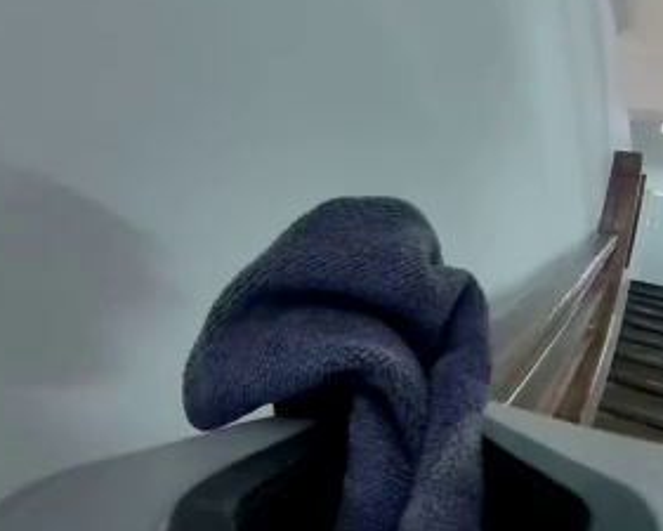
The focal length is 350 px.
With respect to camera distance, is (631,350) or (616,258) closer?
(616,258)

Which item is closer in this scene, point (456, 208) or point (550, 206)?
point (456, 208)

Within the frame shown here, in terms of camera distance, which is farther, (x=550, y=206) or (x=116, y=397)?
(x=550, y=206)

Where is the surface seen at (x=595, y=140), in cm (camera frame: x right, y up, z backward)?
(85.9, 41.2, -91.7)

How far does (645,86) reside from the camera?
315.2cm

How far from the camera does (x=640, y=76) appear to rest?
3205 millimetres

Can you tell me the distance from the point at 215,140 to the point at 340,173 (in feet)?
0.297

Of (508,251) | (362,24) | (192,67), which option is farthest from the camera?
(508,251)

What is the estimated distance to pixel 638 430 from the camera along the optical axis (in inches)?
40.03

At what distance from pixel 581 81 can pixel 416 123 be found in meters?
0.732

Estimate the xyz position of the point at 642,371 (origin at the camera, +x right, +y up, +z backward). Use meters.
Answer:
(1.498, -0.580, -1.317)

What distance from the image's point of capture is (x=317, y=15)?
0.635 feet

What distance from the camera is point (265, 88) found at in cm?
18.8

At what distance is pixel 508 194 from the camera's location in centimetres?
45.2

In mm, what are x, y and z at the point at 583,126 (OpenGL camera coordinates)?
(661, 372, -747)

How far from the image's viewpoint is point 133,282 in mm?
170

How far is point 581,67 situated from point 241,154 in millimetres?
887

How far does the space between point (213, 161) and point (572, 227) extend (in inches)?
38.68

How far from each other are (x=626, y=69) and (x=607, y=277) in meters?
4.523

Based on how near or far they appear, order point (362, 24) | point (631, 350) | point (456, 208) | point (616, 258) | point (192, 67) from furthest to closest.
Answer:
point (631, 350)
point (616, 258)
point (456, 208)
point (362, 24)
point (192, 67)

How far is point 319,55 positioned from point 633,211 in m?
1.689

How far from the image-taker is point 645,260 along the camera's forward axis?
152.49 inches

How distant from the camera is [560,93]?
554 mm
